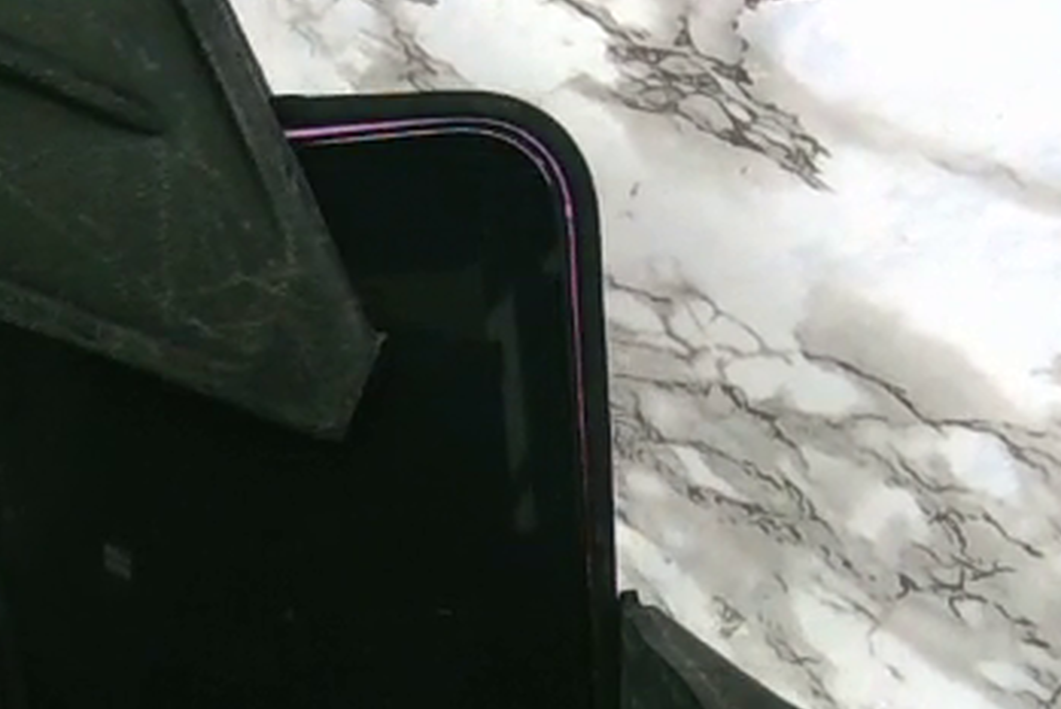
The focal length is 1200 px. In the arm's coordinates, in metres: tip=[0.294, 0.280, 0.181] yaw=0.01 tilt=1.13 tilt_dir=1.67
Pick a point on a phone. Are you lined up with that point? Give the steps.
Phone: at (308, 670)
Spot straight below the gripper: (318, 636)
Error right in the picture ≈ 0.000 m
Error up in the picture ≈ -0.005 m
Picture right, in the arm's axes = (cos(yaw), sin(yaw)) = (cos(0.01), sin(0.01)) = (1.000, 0.010)
Picture up, in the arm's axes = (-sin(yaw), cos(yaw)) = (-0.010, 1.000)
Move = error right × picture right + error up × picture up = 0.000 × (1.000, 0.010) + (-0.005) × (-0.010, 1.000) = (0.000, -0.005) m
Goal = tip + move = (0.294, 0.280) + (0.000, -0.005) = (0.294, 0.275) m
Distance to move = √(0.000² + (-0.005)²) = 0.005 m
Lined up (within 0.02 m)? 0.005 < 0.02, so yes
